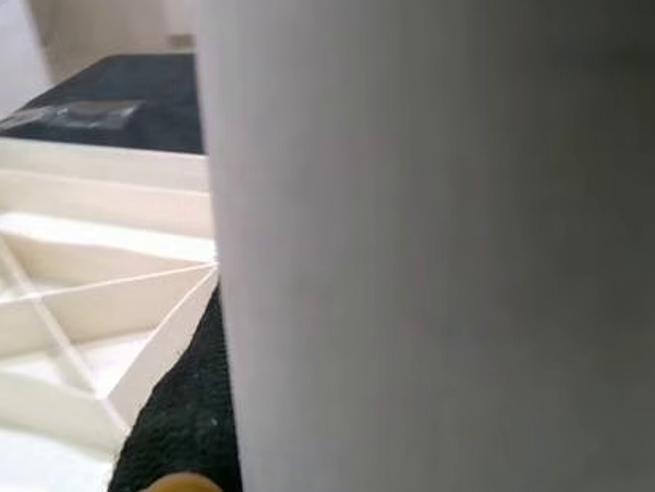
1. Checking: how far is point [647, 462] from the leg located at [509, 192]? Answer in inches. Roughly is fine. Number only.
1
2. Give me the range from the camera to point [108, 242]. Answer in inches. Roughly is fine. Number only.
16
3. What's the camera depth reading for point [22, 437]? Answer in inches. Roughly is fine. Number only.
11
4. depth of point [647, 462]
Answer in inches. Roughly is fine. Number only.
2
